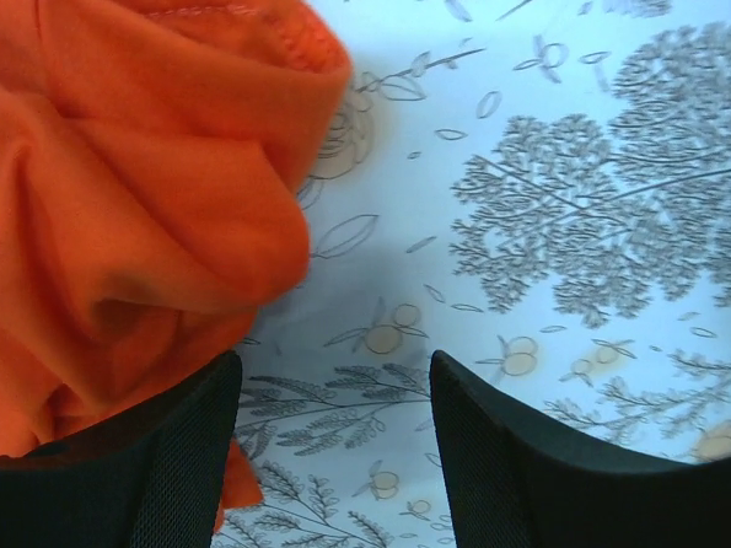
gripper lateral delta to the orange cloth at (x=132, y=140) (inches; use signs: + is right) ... -1.7
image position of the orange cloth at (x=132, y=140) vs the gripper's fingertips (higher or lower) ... higher
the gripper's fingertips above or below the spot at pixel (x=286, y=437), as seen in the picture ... above
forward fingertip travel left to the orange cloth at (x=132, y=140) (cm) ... 1.3
